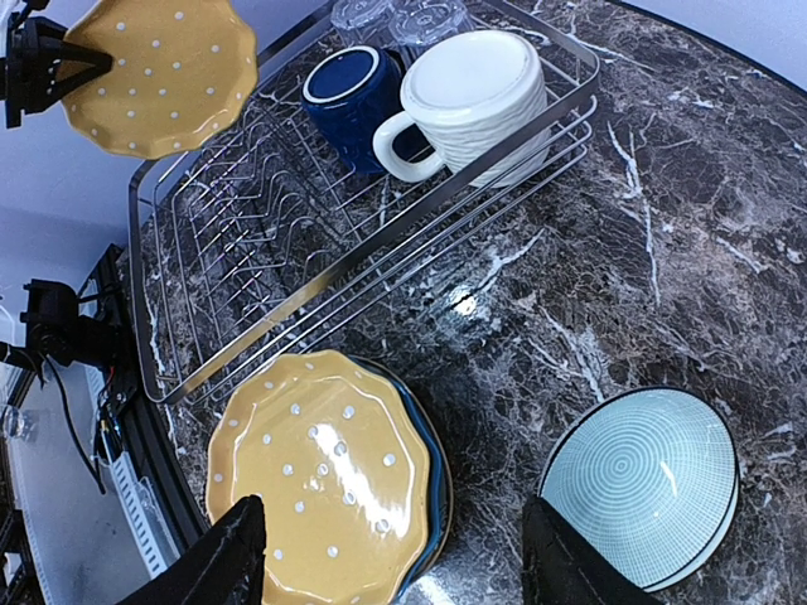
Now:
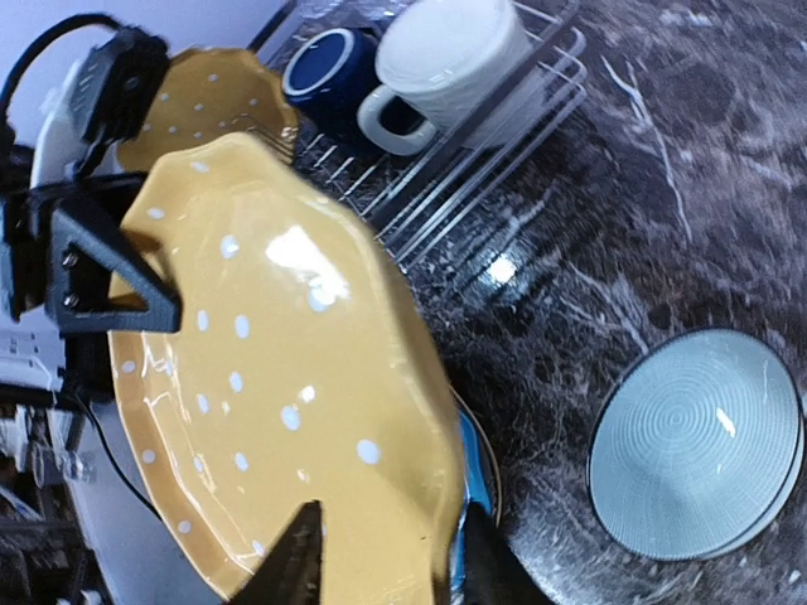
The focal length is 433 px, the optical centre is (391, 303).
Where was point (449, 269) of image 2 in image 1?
[428, 294]
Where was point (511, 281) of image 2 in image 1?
[485, 316]
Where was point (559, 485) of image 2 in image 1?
[502, 513]
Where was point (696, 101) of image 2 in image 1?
[687, 180]
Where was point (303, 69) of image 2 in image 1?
[324, 79]
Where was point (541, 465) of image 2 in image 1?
[488, 492]
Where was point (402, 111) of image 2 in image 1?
[413, 138]
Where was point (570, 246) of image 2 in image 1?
[546, 293]
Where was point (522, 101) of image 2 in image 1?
[531, 152]
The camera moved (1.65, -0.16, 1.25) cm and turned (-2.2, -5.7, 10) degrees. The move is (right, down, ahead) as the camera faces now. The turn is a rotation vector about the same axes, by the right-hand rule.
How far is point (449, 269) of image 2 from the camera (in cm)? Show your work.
Match in image 1: (428, 294)
Lens distortion: small
Without the rotation = (428, 294) rotated by (2.2, 5.7, -10) degrees = (468, 267)
Shift in x = 468 - 449 = 19 px
Pixels from centre = 468 - 391 = 77 px
Depth = (focal length * move right - pixels from centre * move ahead) / shift = (433 * 1.65 - 77 * 1.25) / 19 = (714.45 - 96.25) / 19 = 618.2 / 19 = 32.5 cm
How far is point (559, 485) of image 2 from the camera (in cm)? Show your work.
Match in image 1: (502, 513)
Lens distortion: too large to triangulate
Depth by eye ≈ 24.9 cm
